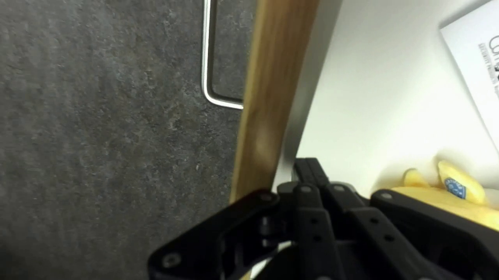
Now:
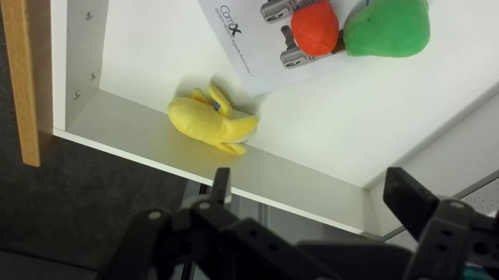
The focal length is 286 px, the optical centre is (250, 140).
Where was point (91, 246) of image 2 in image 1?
out of view
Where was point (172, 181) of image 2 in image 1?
hidden
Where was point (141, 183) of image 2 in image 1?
hidden
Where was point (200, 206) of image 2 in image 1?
on the gripper
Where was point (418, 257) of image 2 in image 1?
on the gripper
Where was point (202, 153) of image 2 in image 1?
hidden
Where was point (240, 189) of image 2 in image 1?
out of view
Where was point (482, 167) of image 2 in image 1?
out of view
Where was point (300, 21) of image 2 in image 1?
out of view
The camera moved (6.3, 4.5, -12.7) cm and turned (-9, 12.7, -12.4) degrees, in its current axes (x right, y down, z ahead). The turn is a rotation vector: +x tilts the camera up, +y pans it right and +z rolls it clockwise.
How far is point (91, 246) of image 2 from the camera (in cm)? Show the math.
In image 1: out of view, so can't triangulate
Estimated depth ≈ 226.1 cm
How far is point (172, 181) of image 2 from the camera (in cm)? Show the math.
In image 1: hidden, so can't triangulate
Estimated depth ≈ 166.5 cm
